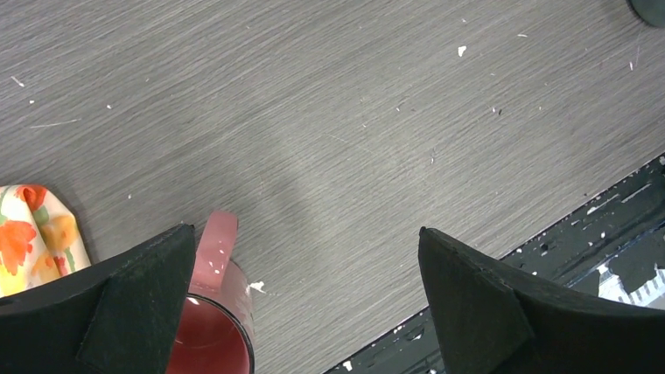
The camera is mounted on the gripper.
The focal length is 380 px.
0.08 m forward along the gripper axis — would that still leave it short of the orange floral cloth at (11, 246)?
Nope
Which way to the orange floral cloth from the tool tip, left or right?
Left
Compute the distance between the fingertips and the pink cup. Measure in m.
About 0.192 m
